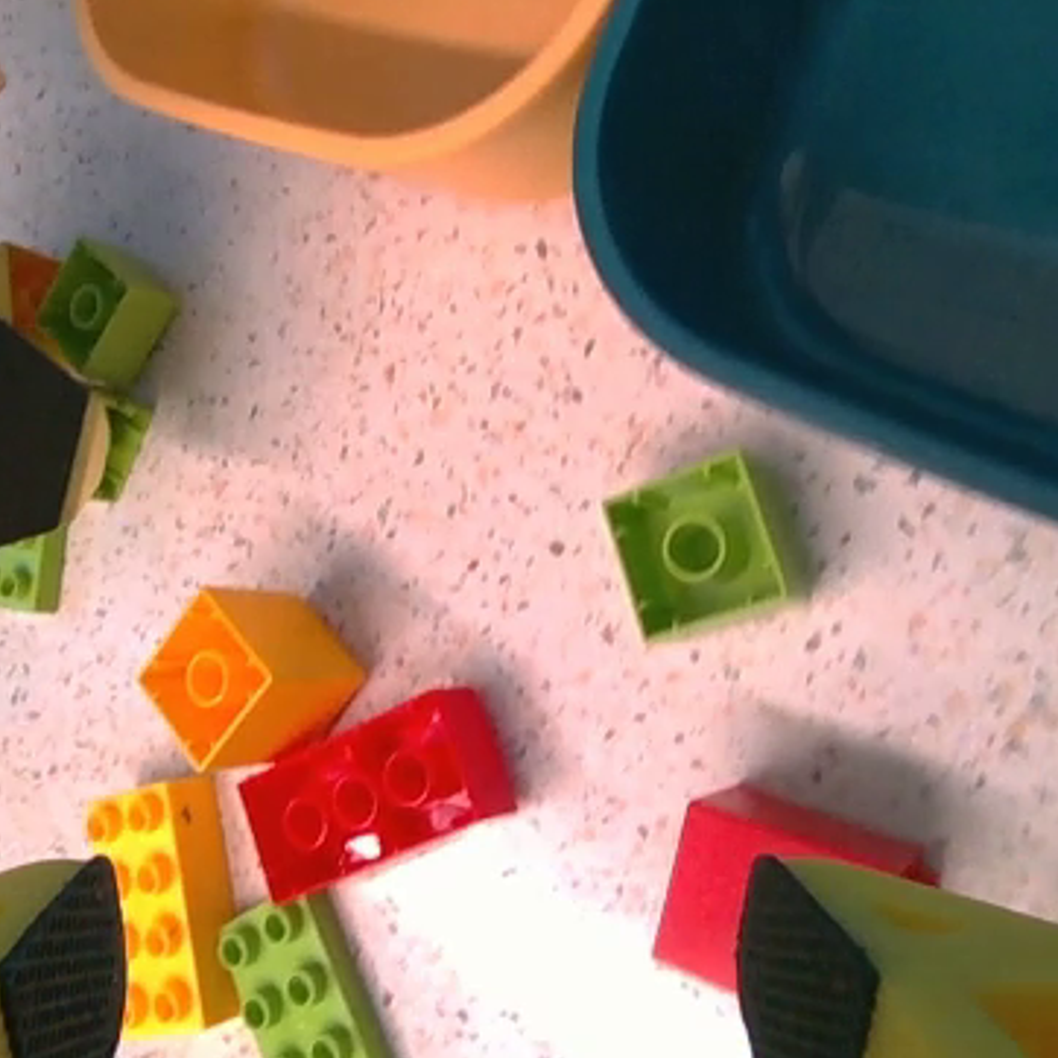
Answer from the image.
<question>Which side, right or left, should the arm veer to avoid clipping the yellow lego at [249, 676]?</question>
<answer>Right.</answer>
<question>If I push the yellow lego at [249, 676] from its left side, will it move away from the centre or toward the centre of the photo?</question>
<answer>Toward the centre.</answer>
